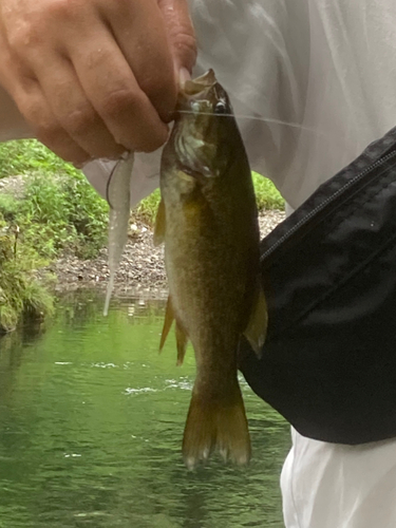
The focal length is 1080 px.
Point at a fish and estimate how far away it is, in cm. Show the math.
Pixel: (211, 266)
Endpoints: (202, 76), (224, 459)
Span in the image = sqrt((224 - 202)^2 + (459 - 76)^2) = 384 px
Actual span: about 19.0 cm
Distance from the camera = focal length * actual span / span in the image = 1080 * 19.0 / 384 = 53.4 cm
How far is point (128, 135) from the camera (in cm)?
48.4
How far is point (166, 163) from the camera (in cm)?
52.7
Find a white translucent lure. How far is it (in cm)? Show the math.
Pixel: (118, 218)
Endpoints: (106, 315), (125, 154)
Span in the image = sqrt((125 - 106)^2 + (315 - 154)^2) = 162 px
Actual span: about 7.9 cm
Distance from the camera = focal length * actual span / span in the image = 1080 * 7.9 / 162 = 52.7 cm
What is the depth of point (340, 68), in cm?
65.0
